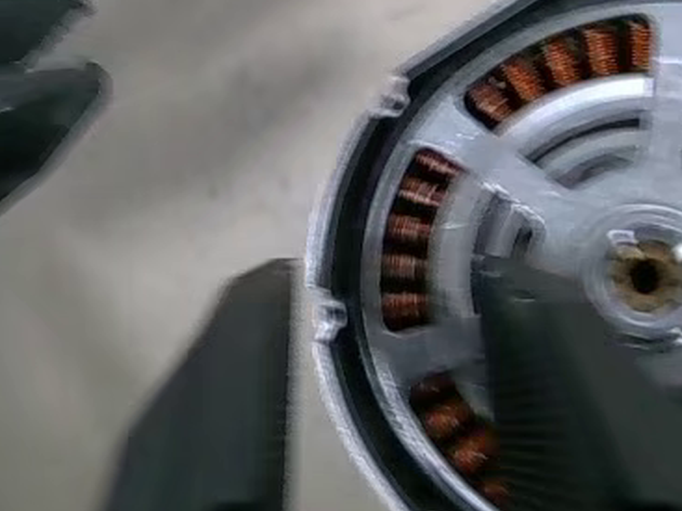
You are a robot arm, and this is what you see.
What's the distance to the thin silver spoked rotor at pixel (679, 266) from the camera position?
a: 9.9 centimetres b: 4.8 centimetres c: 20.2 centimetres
a: 9.9 centimetres
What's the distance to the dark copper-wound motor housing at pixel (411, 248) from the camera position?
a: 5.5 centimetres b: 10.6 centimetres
b: 10.6 centimetres
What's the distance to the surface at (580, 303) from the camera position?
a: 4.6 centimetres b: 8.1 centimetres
b: 8.1 centimetres
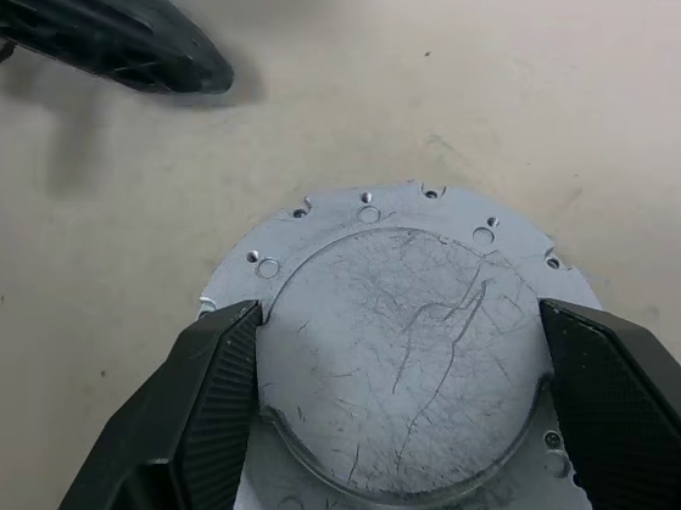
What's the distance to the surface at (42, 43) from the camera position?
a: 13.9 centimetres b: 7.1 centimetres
a: 13.9 centimetres
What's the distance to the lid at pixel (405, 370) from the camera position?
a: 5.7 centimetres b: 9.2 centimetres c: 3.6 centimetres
b: 9.2 centimetres
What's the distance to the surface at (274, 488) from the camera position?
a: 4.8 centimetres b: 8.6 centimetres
b: 8.6 centimetres
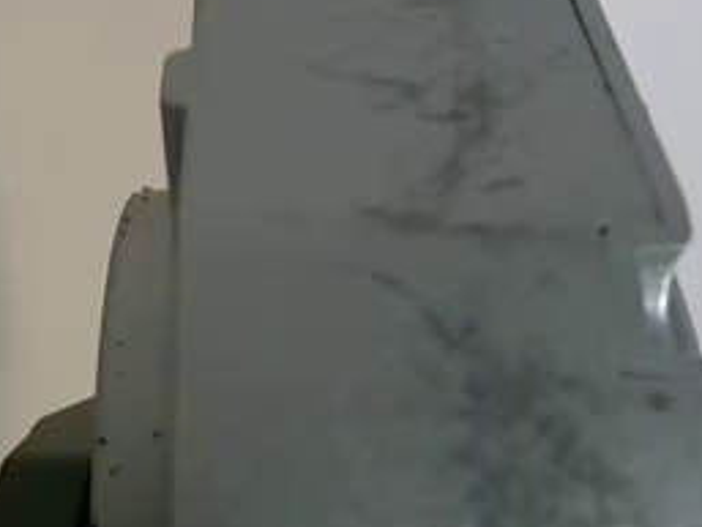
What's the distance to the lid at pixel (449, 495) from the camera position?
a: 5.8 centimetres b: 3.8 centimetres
a: 5.8 centimetres
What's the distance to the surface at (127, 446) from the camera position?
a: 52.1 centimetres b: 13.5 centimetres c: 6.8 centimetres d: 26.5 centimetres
c: 6.8 centimetres
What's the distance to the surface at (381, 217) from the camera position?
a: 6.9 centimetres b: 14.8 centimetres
a: 6.9 centimetres
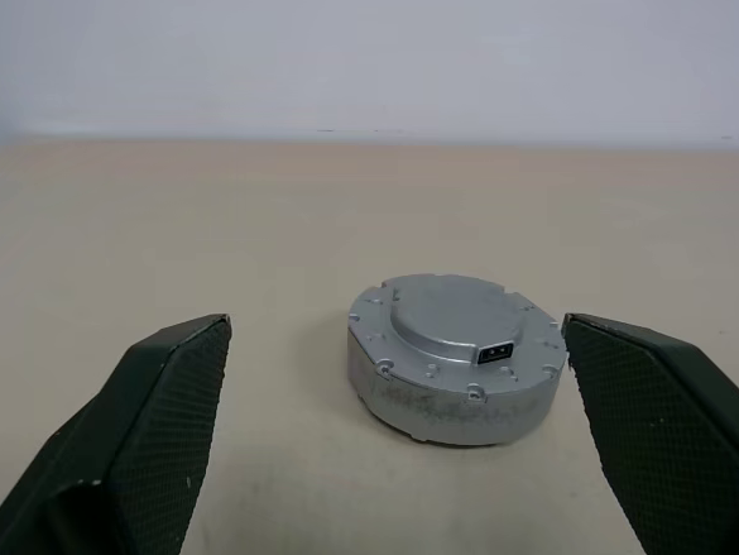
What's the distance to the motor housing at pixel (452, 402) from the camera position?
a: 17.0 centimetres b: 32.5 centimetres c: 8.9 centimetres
a: 17.0 centimetres
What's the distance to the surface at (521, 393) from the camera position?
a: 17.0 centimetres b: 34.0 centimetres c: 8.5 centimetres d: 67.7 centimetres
a: 17.0 centimetres
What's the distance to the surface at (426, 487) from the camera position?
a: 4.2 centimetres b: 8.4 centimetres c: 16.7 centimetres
c: 16.7 centimetres
